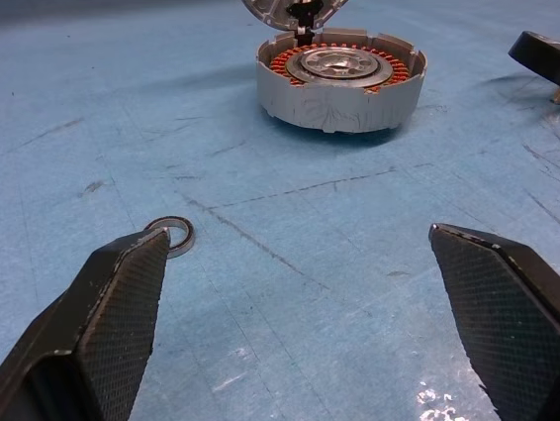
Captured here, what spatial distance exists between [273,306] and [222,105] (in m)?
0.14

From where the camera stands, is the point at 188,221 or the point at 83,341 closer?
the point at 83,341

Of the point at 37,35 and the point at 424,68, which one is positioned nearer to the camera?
the point at 424,68

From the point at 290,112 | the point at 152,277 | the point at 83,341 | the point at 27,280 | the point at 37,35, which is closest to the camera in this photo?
the point at 83,341

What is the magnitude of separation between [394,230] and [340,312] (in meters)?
0.05

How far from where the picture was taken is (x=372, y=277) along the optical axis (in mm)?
148

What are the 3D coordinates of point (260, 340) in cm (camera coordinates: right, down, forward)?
(-0.6, 4.3, 12.9)

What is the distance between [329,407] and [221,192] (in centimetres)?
10.2

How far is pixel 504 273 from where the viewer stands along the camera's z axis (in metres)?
0.08

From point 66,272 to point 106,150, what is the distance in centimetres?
8.1

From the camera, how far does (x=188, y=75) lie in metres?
0.27

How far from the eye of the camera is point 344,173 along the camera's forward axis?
7.63 inches

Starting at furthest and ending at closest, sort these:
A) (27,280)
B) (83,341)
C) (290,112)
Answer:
(290,112) → (27,280) → (83,341)

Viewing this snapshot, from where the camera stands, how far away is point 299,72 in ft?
0.71

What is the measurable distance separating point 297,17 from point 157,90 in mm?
101

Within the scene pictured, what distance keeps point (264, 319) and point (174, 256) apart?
0.145 ft

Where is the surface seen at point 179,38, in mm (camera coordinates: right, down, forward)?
(-82, -141, 313)

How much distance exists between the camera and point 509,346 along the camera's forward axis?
75mm

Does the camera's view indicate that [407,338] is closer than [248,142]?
Yes

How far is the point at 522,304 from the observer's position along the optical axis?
0.231 feet

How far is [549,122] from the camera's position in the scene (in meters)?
0.23

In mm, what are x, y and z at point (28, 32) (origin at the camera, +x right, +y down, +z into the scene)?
(-212, -150, 315)

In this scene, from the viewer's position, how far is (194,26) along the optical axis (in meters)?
0.33
